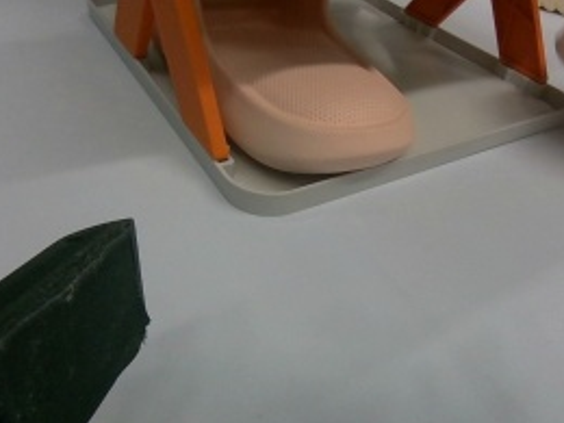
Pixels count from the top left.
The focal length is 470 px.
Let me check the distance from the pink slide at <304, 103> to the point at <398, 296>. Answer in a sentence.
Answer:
Taking depth into account, the pink slide at <304, 103> and the point at <398, 296> are 9.0 centimetres apart.
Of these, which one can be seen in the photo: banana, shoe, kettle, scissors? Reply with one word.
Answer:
Shoe
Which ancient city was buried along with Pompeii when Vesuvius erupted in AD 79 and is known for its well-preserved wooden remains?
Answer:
Herculaneum
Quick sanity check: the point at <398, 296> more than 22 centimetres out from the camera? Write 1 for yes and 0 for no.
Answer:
0
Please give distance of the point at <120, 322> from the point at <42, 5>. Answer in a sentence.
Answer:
The 3D distance between the point at <120, 322> and the point at <42, 5> comes to 33.7 centimetres.
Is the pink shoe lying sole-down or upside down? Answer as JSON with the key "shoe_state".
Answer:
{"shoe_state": "sole-down"}
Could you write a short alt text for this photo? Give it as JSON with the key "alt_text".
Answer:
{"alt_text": "A pale pink shoe on a grey tray between orange supports, with a dark gripper tip at the lower left"}
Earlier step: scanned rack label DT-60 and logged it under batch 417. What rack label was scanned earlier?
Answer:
DT-60
